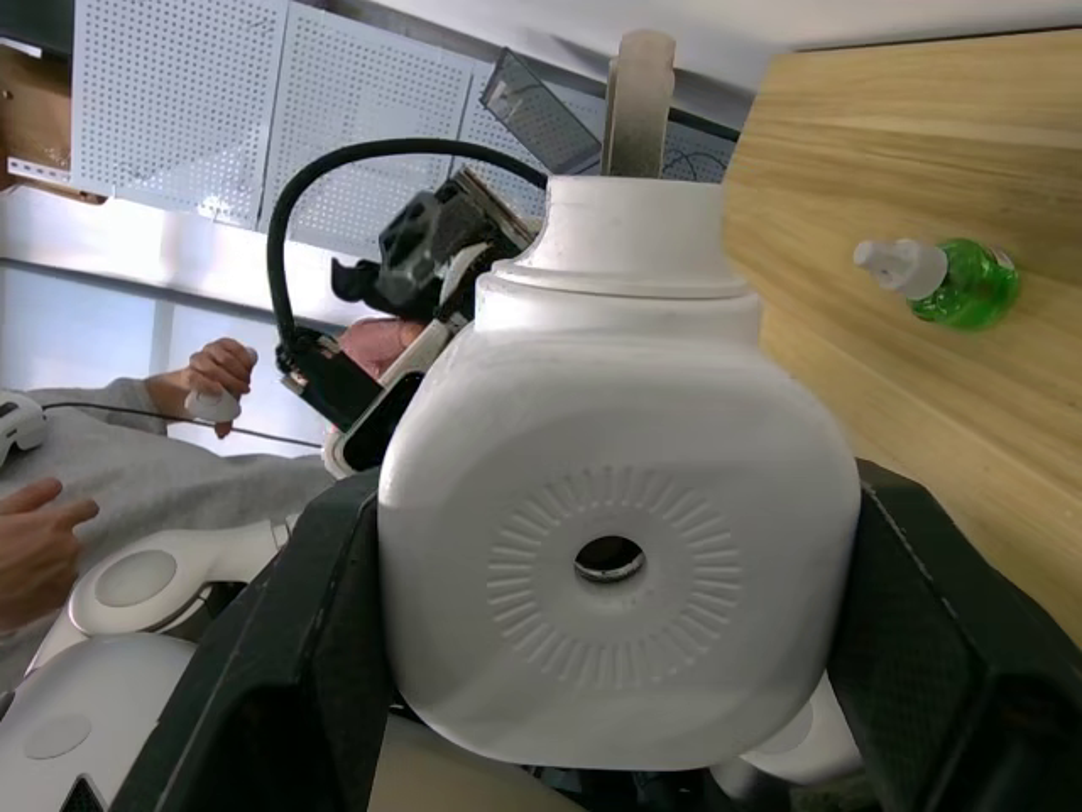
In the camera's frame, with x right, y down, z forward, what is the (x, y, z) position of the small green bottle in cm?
21.4, -6.4, 32.9

